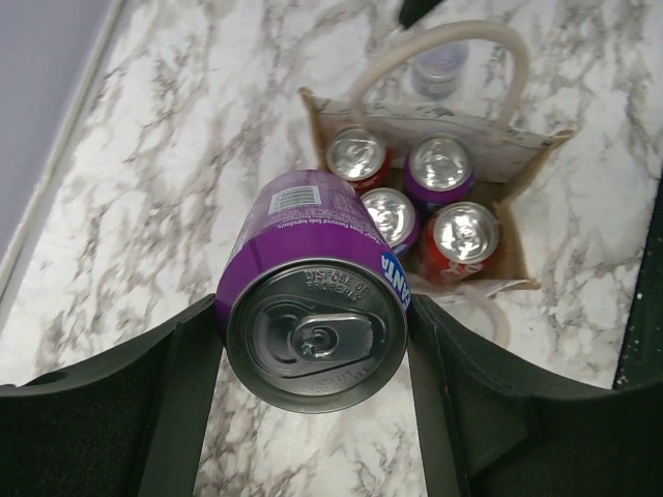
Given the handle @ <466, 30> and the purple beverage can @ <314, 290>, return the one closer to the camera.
Should be the purple beverage can.
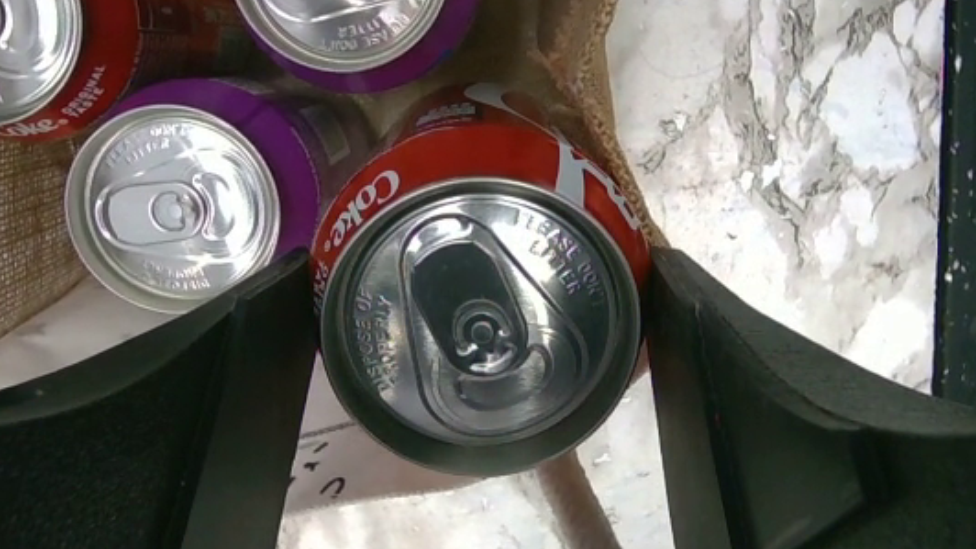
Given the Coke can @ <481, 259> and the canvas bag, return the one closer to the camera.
Should be the Coke can.
